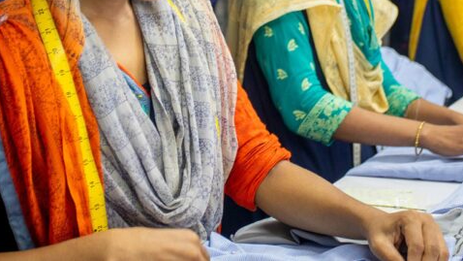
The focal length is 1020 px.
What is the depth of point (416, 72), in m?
3.061
